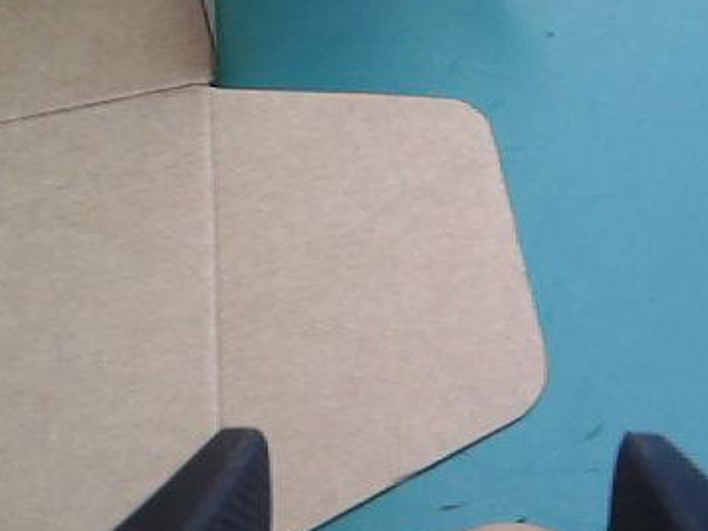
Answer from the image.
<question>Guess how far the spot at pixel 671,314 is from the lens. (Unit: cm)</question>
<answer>27.3 cm.</answer>
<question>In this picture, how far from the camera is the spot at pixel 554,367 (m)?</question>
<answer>0.267 m.</answer>
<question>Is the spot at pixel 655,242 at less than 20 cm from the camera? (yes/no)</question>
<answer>No.</answer>
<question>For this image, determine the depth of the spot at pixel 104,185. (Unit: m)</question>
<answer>0.348 m.</answer>
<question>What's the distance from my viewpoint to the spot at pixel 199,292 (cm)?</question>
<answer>31.3 cm.</answer>
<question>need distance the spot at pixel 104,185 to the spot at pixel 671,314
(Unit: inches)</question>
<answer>7.7 in.</answer>
